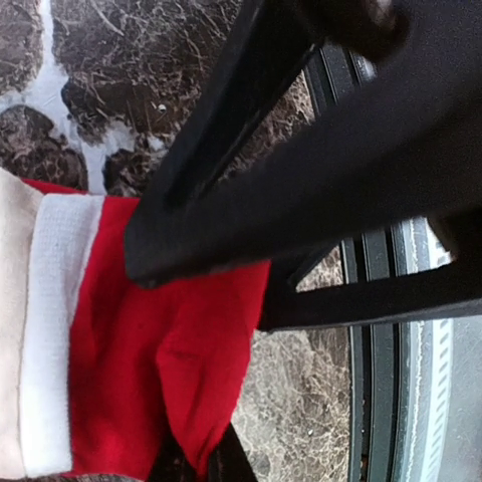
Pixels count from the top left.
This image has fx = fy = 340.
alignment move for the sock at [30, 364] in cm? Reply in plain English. 4.0 centimetres left and 3.2 centimetres up should do it.
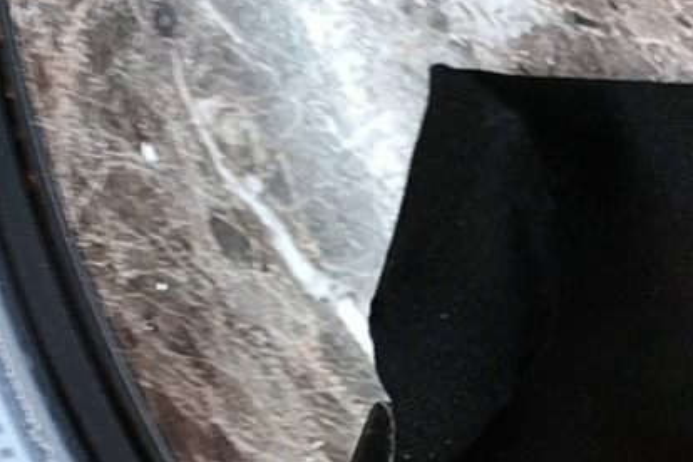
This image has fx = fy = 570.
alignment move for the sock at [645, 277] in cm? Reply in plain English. 4.0 centimetres right and 3.0 centimetres up should do it.
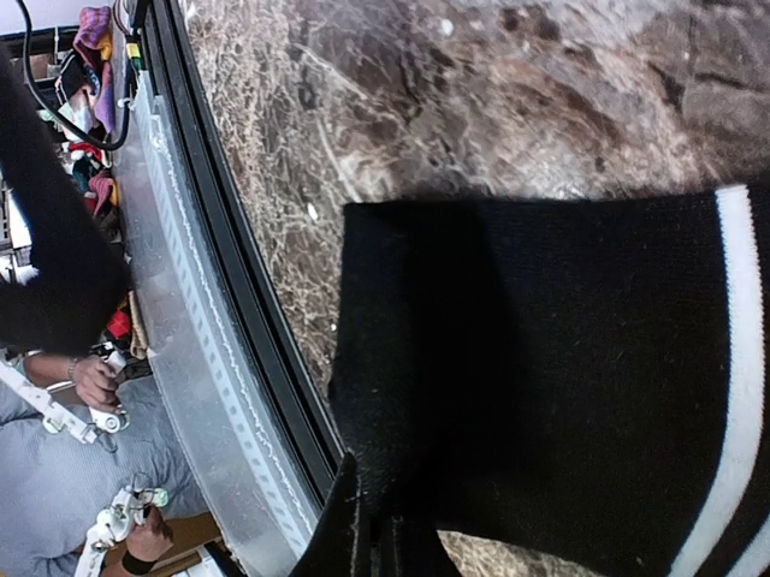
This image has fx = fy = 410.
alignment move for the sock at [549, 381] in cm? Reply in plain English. 3.1 centimetres right and 4.3 centimetres up should do it.
